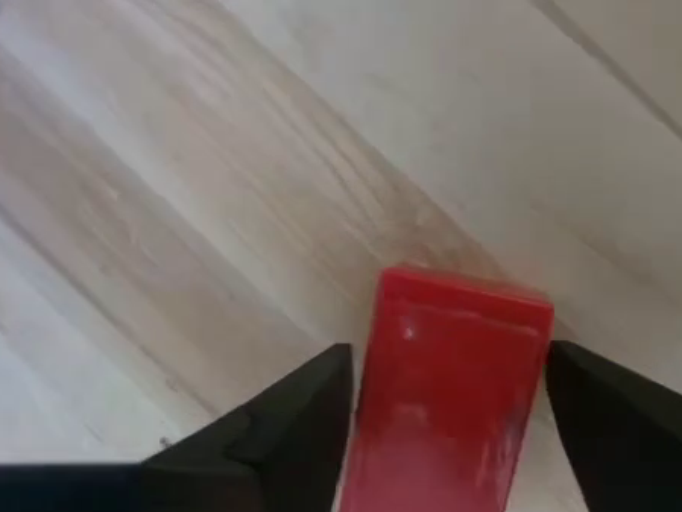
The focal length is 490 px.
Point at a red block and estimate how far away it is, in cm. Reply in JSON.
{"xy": [460, 328], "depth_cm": 9.7}
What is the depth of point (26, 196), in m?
0.13
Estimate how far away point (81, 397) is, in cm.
13.3
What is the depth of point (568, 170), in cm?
10.5
